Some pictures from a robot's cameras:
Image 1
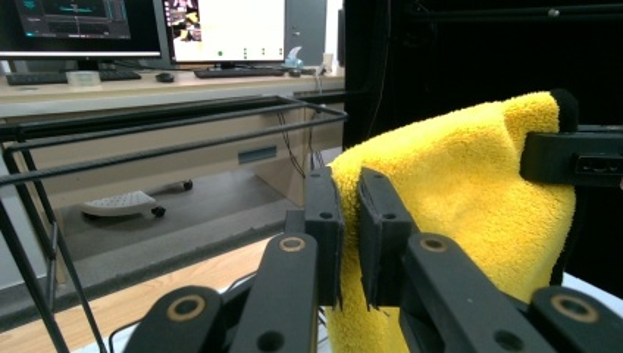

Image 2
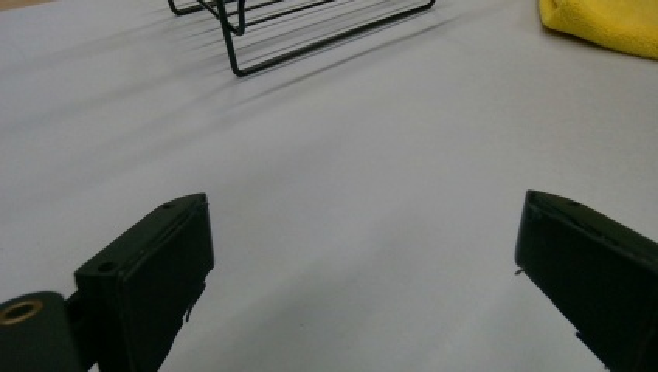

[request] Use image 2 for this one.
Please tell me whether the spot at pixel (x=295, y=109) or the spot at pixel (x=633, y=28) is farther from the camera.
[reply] Farther: the spot at pixel (x=633, y=28)
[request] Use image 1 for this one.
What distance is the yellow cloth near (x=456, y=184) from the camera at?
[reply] 0.15m from the camera.
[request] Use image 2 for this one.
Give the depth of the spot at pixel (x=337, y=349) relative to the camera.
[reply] The depth is 0.12m.
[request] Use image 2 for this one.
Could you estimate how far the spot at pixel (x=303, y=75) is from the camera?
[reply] That's 0.23m.
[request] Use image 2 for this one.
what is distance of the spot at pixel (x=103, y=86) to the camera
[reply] 0.22m, roughly.
